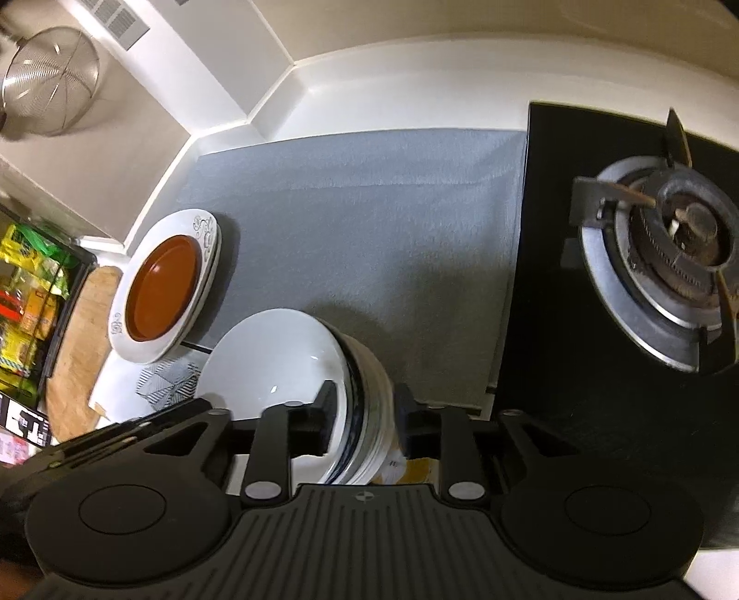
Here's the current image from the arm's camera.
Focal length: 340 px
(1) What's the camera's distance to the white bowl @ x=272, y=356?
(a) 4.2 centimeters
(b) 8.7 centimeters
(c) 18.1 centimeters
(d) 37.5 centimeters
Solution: (c)
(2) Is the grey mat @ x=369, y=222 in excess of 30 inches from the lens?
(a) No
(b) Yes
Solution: (a)
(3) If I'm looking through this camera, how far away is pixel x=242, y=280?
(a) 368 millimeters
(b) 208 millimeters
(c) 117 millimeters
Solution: (a)
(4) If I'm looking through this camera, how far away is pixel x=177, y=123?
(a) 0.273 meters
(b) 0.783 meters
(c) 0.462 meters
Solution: (c)
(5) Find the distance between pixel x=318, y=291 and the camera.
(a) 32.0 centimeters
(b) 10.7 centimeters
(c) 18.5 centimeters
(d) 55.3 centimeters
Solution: (a)
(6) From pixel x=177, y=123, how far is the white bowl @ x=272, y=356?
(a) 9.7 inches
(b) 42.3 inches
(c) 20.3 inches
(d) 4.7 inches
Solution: (c)
